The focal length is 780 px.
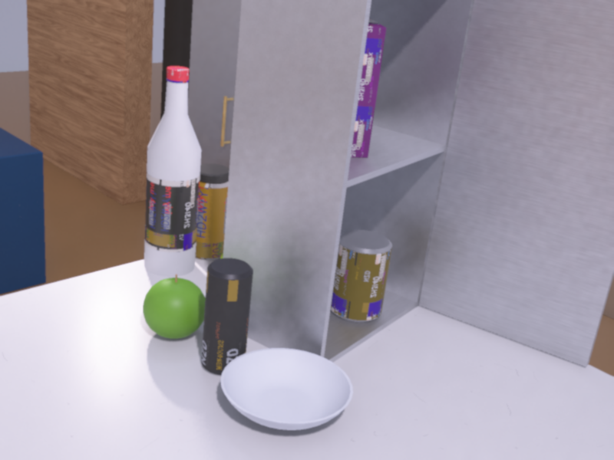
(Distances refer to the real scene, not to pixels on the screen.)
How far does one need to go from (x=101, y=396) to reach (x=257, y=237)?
0.26 metres

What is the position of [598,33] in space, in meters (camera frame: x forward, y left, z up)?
(0.920, -0.342, 0.231)

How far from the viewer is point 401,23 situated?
1052mm

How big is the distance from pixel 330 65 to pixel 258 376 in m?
0.37

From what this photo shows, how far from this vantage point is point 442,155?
106.5cm

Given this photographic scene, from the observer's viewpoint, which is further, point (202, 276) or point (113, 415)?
point (202, 276)

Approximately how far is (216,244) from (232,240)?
0.737 ft

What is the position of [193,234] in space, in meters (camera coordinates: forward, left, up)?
(1.160, 0.168, -0.007)

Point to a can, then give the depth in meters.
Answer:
(226, 313), 0.898 meters

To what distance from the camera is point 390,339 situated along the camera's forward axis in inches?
41.63

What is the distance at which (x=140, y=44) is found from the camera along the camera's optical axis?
3155 millimetres

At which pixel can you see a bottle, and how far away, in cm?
(173, 185), 110.5 cm

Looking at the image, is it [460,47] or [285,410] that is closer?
[285,410]

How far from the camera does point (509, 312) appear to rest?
3.536 feet

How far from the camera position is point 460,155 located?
105.5cm

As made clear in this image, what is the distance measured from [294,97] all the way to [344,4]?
12.1cm

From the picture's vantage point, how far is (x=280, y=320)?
978 mm

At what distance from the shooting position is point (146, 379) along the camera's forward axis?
911mm

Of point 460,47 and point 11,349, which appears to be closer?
point 11,349
